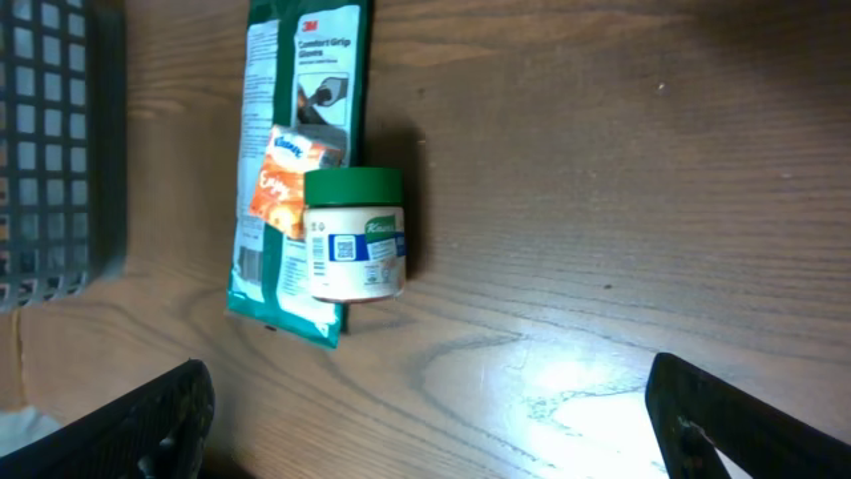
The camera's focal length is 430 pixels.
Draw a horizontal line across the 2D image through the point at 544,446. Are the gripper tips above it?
Yes.

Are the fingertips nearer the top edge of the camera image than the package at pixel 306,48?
No.

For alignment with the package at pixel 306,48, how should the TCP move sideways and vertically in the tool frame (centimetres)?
It needs 9.1cm left and 6.6cm up.

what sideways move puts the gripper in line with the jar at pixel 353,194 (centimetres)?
Should be 4.3cm left.

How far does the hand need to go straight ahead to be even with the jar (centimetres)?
I'd say 17.8cm.

